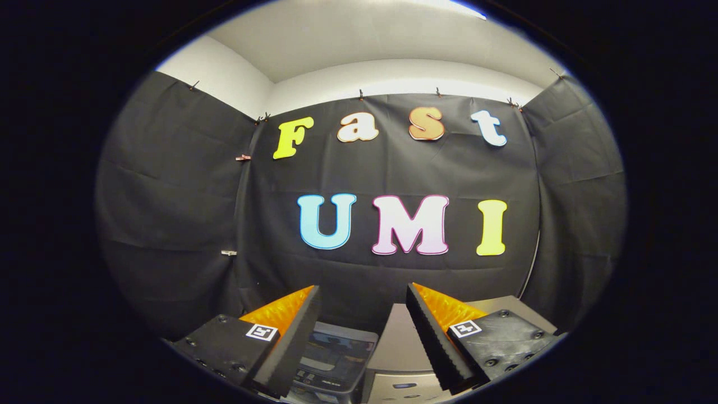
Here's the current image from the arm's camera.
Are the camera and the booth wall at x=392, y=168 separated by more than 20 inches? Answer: yep
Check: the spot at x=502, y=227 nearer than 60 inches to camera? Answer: yep
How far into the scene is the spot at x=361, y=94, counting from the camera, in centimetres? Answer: It's about 101.7 centimetres away.
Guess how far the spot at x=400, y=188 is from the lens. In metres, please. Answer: Somewhere near 0.859 metres.
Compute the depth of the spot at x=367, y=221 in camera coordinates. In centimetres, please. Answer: Looks like 87.0 centimetres.
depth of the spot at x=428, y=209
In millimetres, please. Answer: 815 millimetres, roughly.
